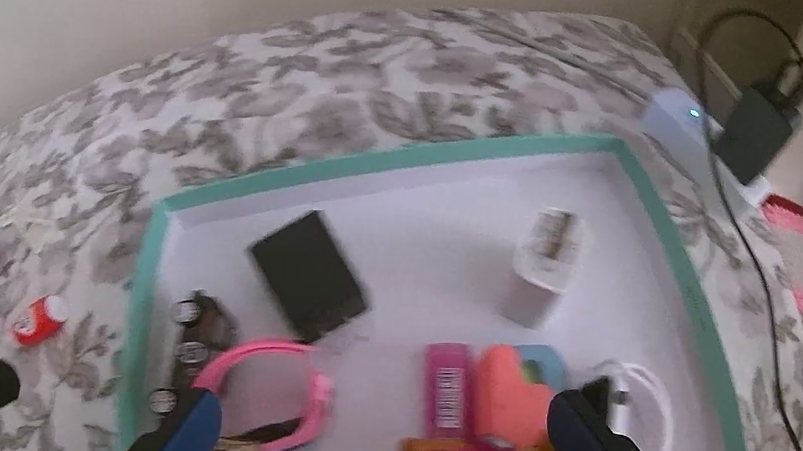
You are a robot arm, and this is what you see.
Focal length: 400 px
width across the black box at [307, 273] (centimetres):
3.6
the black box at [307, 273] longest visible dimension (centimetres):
5.4
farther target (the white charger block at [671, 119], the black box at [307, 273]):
white charger block
